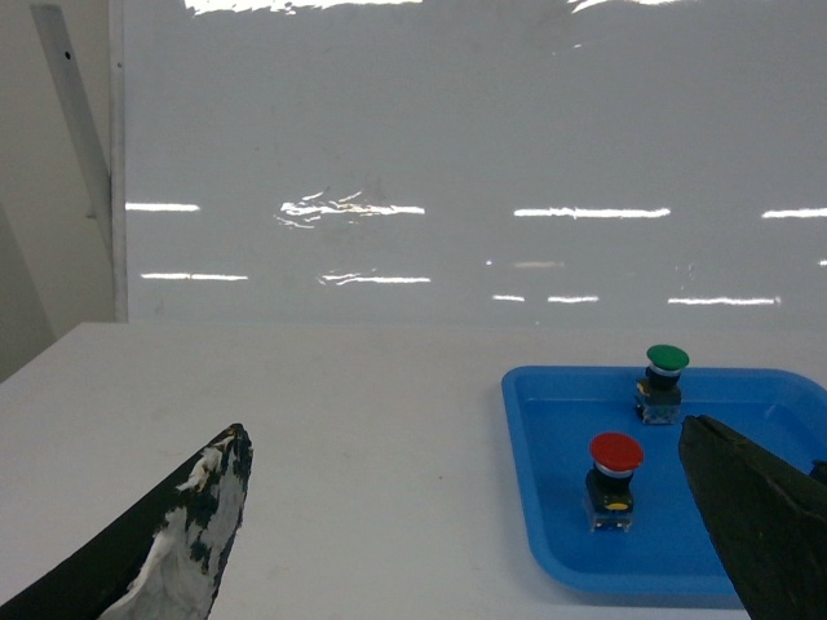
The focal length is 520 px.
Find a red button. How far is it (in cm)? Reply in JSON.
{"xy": [618, 452], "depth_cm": 38.6}
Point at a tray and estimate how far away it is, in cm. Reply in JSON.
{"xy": [531, 516], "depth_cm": 39.3}
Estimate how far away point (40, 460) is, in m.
0.498
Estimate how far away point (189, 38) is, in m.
0.688
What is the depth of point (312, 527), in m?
0.429
